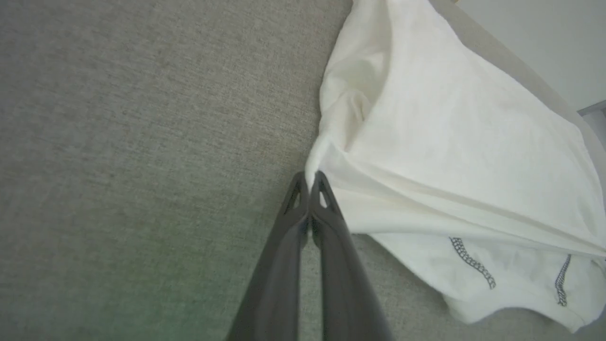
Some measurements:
Q1. Please report the distance between the lens and the point at x=402, y=55. Roughly is fine. Write numbers in words.
A1. Seventeen centimetres.

Q2. Is the point at x=402, y=49 in excess of 10 centimetres from the lens? Answer yes or no.
A2. Yes.

Q3. Depth of the point at x=368, y=61 from the viewer? Roughly is fine. Write numbers in words.
A3. Seventeen centimetres.

Q4. camera to the point at x=386, y=196 distance pls
Roughly is fine. Write numbers in words.
A4. Fourteen centimetres.

